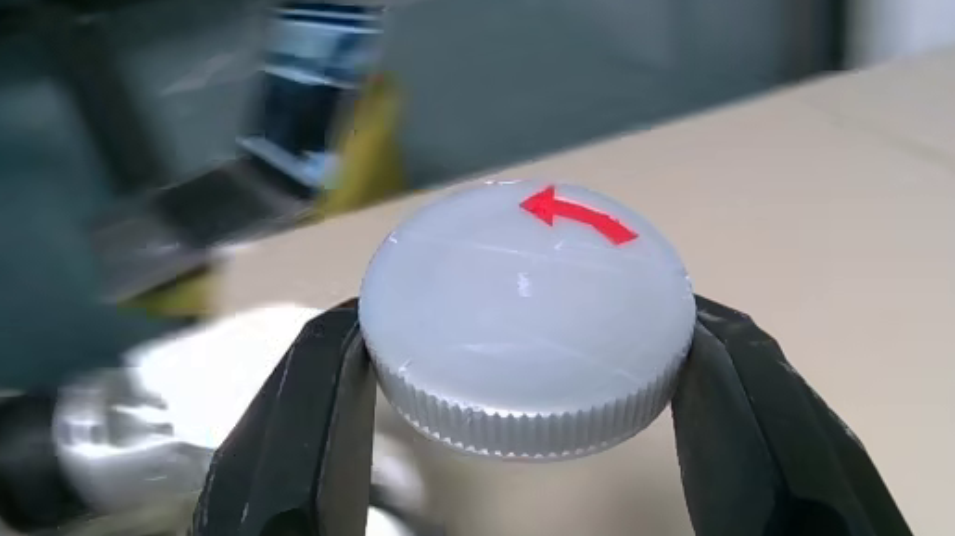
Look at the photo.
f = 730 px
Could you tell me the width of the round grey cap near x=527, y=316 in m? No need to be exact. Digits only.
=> 0.05
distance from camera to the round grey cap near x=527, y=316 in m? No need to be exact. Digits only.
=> 0.11
